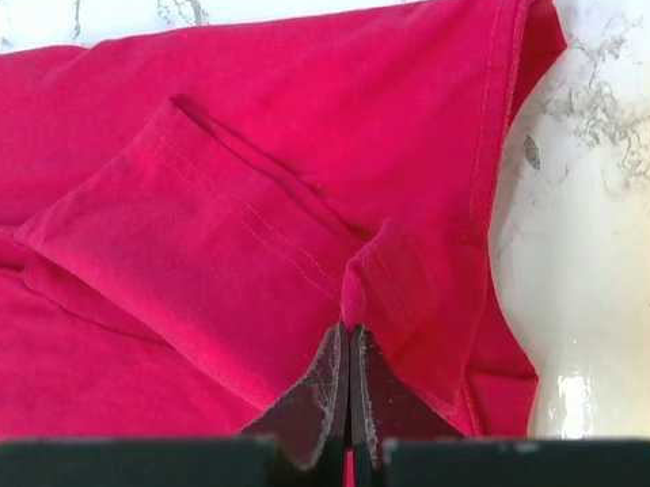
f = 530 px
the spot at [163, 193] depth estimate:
0.25 m.
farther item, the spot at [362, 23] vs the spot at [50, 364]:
The spot at [50, 364].
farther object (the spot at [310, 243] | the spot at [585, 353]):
The spot at [310, 243].
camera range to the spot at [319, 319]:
0.21 m.
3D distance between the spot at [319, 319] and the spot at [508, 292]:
0.08 m.
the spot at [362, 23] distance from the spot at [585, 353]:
0.16 m.
